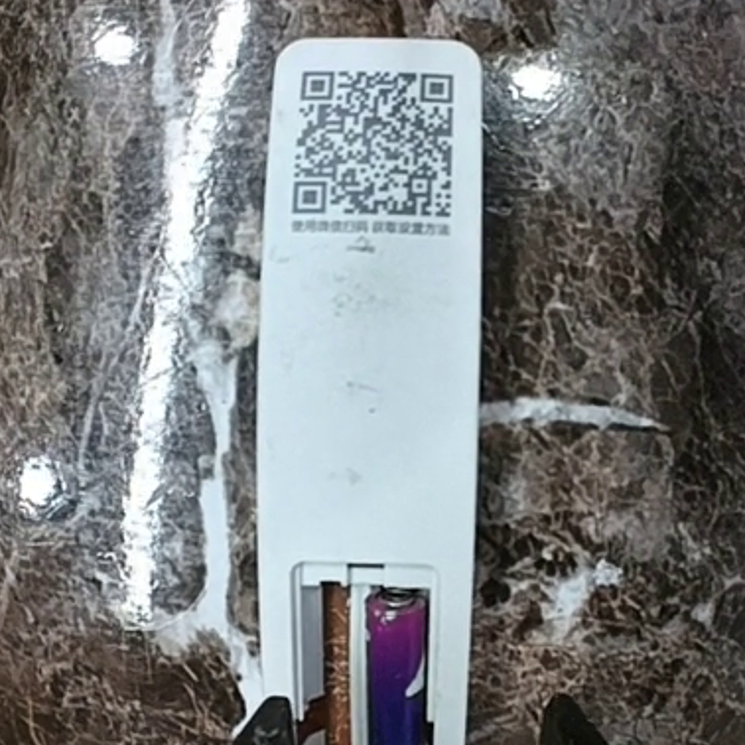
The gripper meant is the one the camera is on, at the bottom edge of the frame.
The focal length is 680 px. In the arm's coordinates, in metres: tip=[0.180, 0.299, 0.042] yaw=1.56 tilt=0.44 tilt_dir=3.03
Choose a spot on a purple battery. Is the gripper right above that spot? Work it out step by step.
Purple battery: pixel (397, 609)
Where the gripper would land: (414, 692)
Error right in the picture: about -0.003 m
Error up in the picture: about 0.015 m
Picture right, in the arm's axes = (cos(yaw), sin(yaw)) = (cos(1.56), sin(1.56)) = (0.011, 1.000)
Picture up, in the arm's axes = (-sin(yaw), cos(yaw)) = (-1.000, 0.011)
Move = error right * picture right + error up * picture up = -0.003 * (0.011, 1.000) + 0.015 * (-1.000, 0.011) = (-0.015, -0.003) m
Target = tip + move = (0.180, 0.299) + (-0.015, -0.003) = (0.165, 0.296) m
Length of the move = sqrt((-0.015)^2 + (-0.003)^2) = 0.015 m
Lined up (within 0.02 m)? 0.015 < 0.02, so yes
